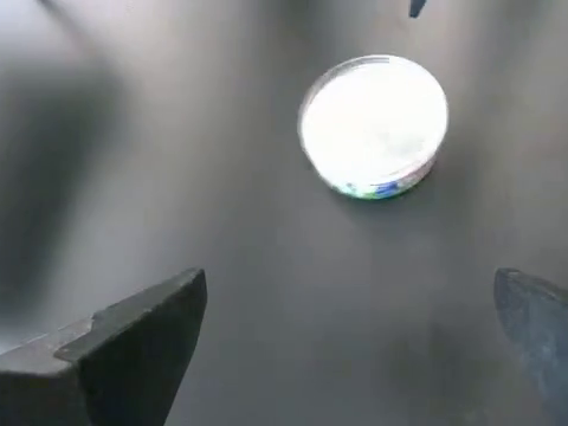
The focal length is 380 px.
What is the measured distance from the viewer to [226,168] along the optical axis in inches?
11.01

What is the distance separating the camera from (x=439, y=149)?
0.243 m

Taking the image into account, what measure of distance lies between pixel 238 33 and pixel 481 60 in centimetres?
18.5

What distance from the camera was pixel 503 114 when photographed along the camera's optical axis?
0.239 meters

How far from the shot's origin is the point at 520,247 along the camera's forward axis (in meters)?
0.215

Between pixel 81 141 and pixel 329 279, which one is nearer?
pixel 329 279

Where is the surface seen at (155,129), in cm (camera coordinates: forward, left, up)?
(30.5, 9.8, 6.4)

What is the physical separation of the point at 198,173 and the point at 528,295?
23.7 cm

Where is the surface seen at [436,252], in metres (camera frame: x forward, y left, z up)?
(0.227, -0.093, -0.024)

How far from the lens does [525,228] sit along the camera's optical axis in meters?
0.217

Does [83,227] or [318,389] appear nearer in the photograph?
[318,389]

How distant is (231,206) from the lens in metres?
0.271

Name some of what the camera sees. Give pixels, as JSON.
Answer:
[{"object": "tin", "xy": [375, 126]}]

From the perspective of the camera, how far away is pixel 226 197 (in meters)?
0.274

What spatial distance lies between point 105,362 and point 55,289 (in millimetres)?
264

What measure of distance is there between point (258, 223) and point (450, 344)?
0.141 metres

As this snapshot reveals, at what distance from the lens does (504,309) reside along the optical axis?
0.315ft
